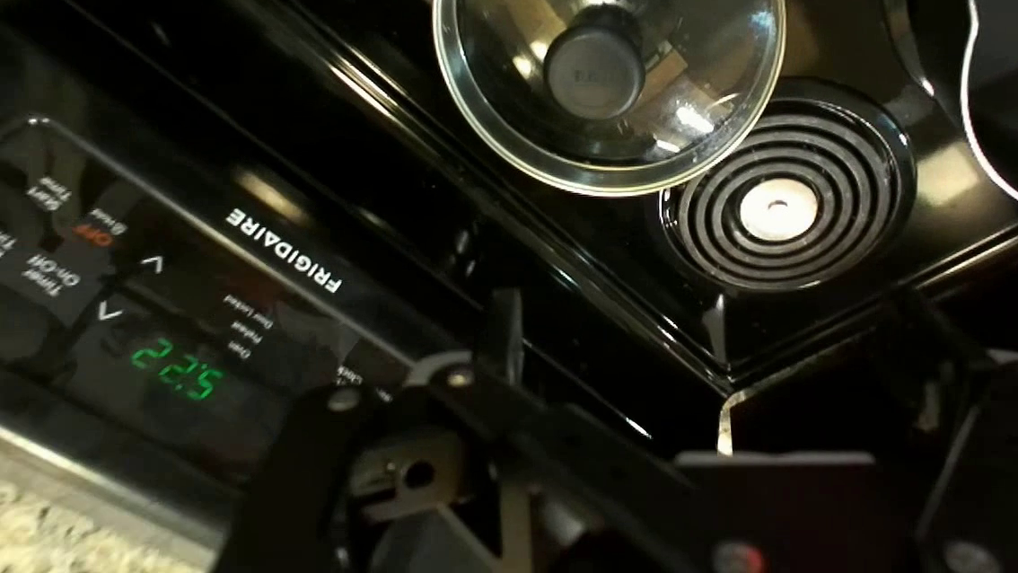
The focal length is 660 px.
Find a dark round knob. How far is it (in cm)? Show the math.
Location: (595, 75)
Endpoints: (559, 37), (629, 107)
Size in pixels = sqrt((629 - 559)^2 + (107 - 37)^2) = 99 px
Actual size ≈ 5.1 cm
Distance from the camera = focal length * actual size / size in pixels = 660 * 5.1 / 99 = 34.0 cm
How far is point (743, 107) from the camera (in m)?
0.42
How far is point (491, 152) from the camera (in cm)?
47.5
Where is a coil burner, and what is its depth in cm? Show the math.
Location: (778, 209)
Endpoints: (708, 276), (885, 114)
Size in pixels = sqrt((885 - 708)^2 + (276 - 114)^2) = 240 px
Actual size ≈ 16.5 cm
Distance from the camera = focal length * actual size / size in pixels = 660 * 16.5 / 240 = 45.4 cm
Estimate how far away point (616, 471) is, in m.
0.09
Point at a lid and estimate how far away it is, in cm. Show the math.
Location: (668, 38)
Endpoints: (438, 61), (782, 61)
Size in pixels = 782 - 438 = 344 px
Actual size ≈ 20.5 cm
Distance from the camera = focal length * actual size / size in pixels = 660 * 20.5 / 344 = 39.3 cm
